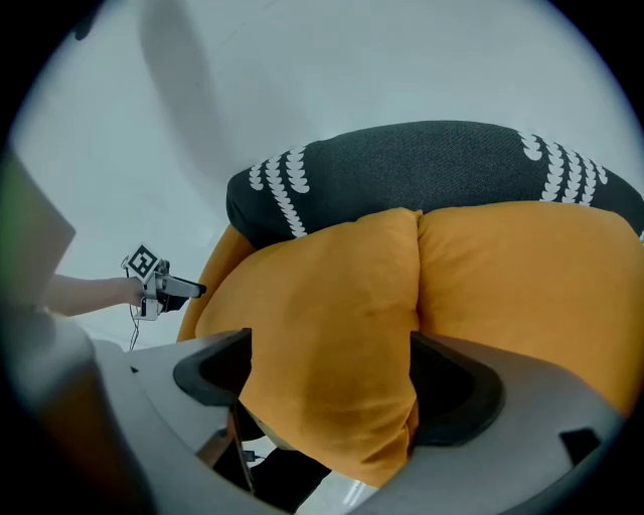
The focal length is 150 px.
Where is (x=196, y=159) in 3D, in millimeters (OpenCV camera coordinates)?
(-438, -334, 380)

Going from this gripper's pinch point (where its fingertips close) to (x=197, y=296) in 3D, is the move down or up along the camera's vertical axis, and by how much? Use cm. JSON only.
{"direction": "down", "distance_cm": 3.4}

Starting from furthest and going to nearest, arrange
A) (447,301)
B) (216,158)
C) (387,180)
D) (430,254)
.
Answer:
1. (216,158)
2. (387,180)
3. (430,254)
4. (447,301)

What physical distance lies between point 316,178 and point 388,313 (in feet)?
0.91

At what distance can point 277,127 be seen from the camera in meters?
0.26

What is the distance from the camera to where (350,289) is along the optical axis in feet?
0.53

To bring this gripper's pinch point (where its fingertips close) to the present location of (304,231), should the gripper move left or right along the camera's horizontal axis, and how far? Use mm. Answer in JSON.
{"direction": "left", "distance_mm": 46}

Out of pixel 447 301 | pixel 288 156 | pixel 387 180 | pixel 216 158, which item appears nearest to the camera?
pixel 447 301

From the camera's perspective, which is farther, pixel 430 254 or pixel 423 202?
pixel 423 202

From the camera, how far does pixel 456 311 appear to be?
0.362ft

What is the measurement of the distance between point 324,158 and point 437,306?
0.978 ft

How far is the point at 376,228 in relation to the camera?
21.5cm

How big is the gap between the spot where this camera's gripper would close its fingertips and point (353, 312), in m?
0.05

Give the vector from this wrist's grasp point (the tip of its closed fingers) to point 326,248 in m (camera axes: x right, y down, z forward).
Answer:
(0.011, -0.063, 0.112)

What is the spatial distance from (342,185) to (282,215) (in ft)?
0.64

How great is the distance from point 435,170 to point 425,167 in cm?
1.7

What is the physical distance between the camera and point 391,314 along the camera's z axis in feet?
0.44

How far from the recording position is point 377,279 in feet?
0.52

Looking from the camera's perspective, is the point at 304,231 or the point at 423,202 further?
the point at 304,231

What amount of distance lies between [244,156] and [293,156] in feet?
0.58

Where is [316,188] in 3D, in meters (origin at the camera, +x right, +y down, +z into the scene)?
(-0.015, -0.144, 0.307)

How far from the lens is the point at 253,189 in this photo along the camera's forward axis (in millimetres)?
375

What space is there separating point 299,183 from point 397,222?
0.732 ft

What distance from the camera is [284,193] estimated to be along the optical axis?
0.35 metres

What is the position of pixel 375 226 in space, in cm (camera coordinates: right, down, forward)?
(7.9, -4.4, 22.0)

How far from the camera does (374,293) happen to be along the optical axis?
149 millimetres

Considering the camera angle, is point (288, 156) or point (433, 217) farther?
point (288, 156)
